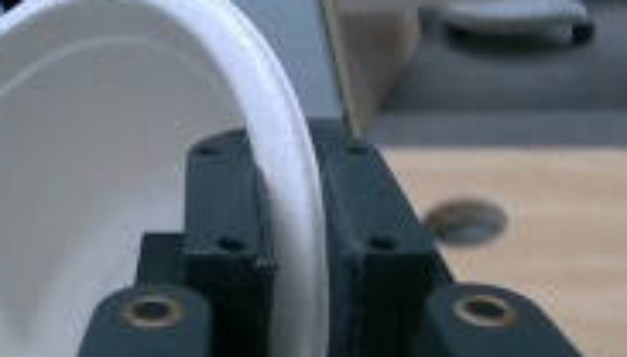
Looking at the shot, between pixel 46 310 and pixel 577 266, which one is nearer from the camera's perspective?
pixel 46 310

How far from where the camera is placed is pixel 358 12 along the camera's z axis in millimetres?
1633

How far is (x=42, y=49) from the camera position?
0.595ft

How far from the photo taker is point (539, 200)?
462 millimetres

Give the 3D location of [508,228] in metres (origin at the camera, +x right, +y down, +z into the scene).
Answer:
(0.109, 0.028, 0.444)

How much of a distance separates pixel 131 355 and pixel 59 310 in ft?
0.471

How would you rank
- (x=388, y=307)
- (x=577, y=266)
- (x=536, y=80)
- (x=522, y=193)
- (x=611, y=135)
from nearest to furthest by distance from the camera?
1. (x=388, y=307)
2. (x=577, y=266)
3. (x=522, y=193)
4. (x=611, y=135)
5. (x=536, y=80)

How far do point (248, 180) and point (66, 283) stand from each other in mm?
120

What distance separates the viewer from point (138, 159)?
7.23 inches

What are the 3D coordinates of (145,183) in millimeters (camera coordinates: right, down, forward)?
(-42, 1, 185)

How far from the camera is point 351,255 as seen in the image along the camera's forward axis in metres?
0.080

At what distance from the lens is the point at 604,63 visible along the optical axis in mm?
1852

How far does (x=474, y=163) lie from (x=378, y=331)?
0.442 meters

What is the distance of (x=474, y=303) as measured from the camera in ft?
0.243

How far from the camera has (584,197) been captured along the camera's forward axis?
1.495 feet

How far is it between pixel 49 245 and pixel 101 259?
0.64 inches

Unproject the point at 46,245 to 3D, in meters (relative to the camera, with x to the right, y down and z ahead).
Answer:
(-0.072, 0.018, 0.195)

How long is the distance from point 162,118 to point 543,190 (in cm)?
33.9

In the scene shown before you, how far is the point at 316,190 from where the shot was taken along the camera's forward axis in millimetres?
94

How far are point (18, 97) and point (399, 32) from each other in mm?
1885

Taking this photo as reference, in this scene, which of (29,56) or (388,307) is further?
(29,56)

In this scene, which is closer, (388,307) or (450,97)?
(388,307)

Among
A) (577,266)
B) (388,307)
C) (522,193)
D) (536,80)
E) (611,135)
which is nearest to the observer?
(388,307)
